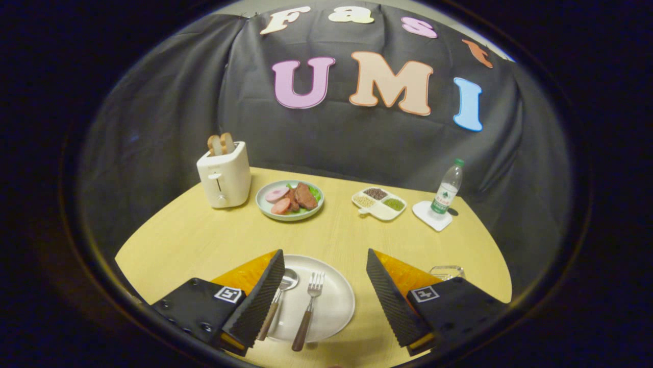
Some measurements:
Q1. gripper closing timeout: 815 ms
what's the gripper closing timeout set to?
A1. the gripper closing timeout is set to 815 ms.

Q2. Check whether the white toaster seen at (x=224, y=176) lies at a greater depth than the fork seen at (x=309, y=309).
A2. yep

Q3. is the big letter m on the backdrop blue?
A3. no, the m is a peachy orange color.

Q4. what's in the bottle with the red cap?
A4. the bottle's cap is green, not red

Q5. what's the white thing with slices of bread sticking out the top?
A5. it's a toaster.

